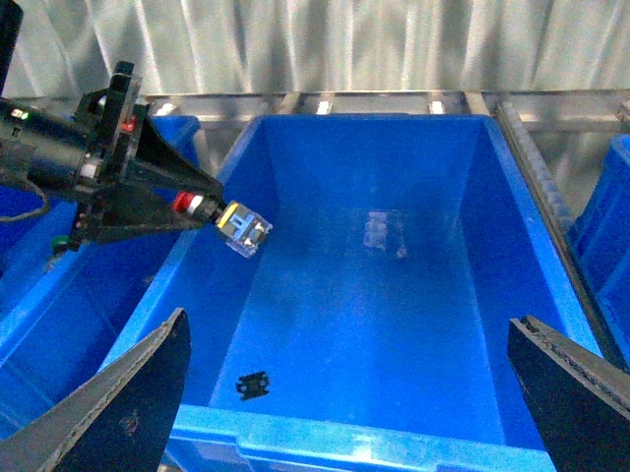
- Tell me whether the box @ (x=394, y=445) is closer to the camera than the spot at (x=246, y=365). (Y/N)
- Y
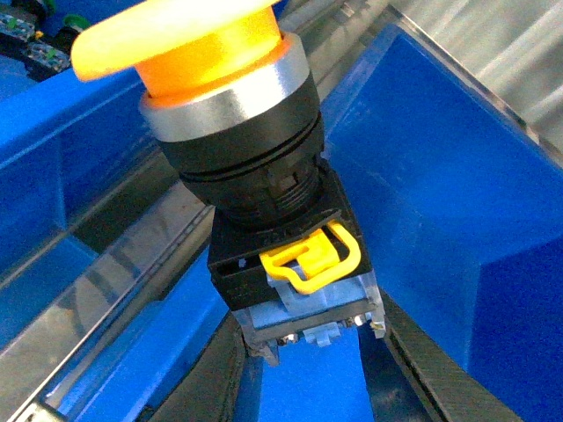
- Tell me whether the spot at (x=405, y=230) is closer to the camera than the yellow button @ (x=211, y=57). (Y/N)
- N
